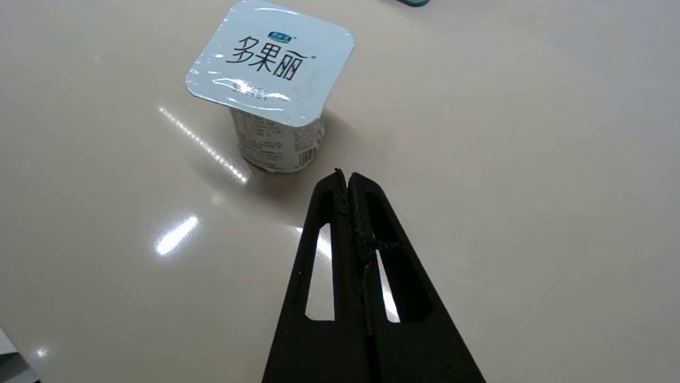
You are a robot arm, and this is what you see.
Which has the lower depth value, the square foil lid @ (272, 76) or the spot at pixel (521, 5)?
square foil lid @ (272, 76)
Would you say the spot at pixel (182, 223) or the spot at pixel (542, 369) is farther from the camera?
spot at pixel (182, 223)
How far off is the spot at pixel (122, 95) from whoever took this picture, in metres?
0.285
